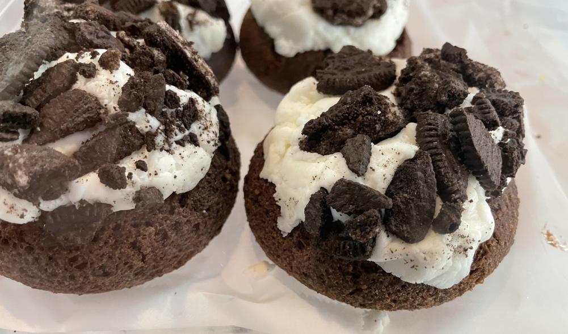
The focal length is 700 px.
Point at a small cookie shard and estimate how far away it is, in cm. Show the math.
Position in the image: (412, 199)
Edges: (405, 241), (420, 149)
Size in pixels = √((420 − 405)² + (241 − 149)²) = 93 px
Actual size ≈ 2.4 cm
Distance = focal length × actual size ÷ size in pixels = 700 × 2.4 ÷ 93 = 18.1 cm
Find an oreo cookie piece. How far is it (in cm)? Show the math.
Position in the image: (346, 121)
Edges: (300, 147), (387, 98)
Size in pixels = √((387 − 300)² + (147 − 98)²) = 100 px
Actual size ≈ 2.8 cm
Distance = focal length × actual size ÷ size in pixels = 700 × 2.8 ÷ 100 = 19.6 cm
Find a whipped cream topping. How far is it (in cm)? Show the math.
Position in the image: (378, 176)
Edges: (275, 126), (471, 258)
Size in pixels = √((471 − 275)² + (258 − 126)²) = 236 px
Actual size ≈ 6.5 cm
Distance = focal length × actual size ÷ size in pixels = 700 × 6.5 ÷ 236 = 19.3 cm
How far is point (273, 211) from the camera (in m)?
0.21
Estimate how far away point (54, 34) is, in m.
0.19
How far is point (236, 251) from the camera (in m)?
0.24
